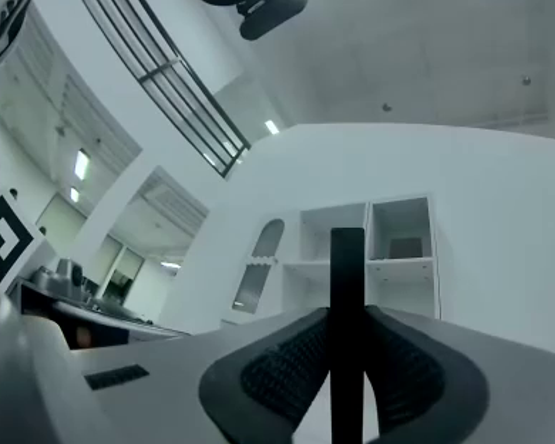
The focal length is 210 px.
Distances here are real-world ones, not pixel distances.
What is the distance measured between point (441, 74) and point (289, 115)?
10.856 ft

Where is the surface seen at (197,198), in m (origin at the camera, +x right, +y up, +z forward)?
(-0.963, 0.264, 2.632)

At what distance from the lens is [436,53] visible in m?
2.35

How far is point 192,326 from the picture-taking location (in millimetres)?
1682

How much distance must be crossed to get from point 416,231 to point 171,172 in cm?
248.1

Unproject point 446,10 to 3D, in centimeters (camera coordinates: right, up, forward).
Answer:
(237.4, 339.2, 173.1)

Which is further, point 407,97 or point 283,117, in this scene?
point 283,117

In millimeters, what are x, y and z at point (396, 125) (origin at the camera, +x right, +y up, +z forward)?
(1015, 860, 1582)

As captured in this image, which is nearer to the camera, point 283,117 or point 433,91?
point 433,91

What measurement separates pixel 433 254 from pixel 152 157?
2635 millimetres

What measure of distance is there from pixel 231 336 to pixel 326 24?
4428mm

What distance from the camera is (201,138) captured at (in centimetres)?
302.2

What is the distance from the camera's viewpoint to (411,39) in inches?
93.54

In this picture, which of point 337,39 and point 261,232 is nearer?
point 261,232

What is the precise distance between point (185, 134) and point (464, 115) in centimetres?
506.9

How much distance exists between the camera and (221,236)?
7.170 ft

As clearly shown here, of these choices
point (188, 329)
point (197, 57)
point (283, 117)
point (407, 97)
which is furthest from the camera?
point (283, 117)

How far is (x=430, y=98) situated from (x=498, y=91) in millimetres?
1439

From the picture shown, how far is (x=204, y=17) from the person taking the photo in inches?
106.57

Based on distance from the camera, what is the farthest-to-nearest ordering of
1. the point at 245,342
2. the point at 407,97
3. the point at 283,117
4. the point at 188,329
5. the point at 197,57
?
the point at 283,117, the point at 407,97, the point at 197,57, the point at 188,329, the point at 245,342

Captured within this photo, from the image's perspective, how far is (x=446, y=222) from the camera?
0.88 m

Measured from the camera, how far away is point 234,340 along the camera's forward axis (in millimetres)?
78

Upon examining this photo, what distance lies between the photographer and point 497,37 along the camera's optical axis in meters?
1.54
